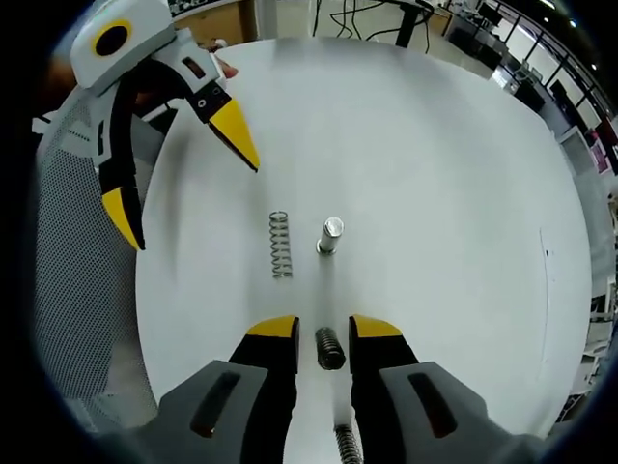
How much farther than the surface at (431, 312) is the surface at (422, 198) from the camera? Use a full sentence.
Relative to the camera, the surface at (422, 198) is deeper than the surface at (431, 312) by 3.2 cm.

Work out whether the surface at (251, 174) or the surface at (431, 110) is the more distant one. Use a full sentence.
When the surface at (251, 174) and the surface at (431, 110) are compared by camera distance, the farther is the surface at (431, 110).

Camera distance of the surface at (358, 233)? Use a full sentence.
Looking through the camera, the surface at (358, 233) is about 17.0 cm away.

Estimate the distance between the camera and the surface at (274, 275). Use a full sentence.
From the viewpoint of this photo, the surface at (274, 275) is 15.6 cm away.

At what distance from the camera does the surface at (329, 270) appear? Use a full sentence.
The surface at (329, 270) appears at a camera distance of 16.0 cm.

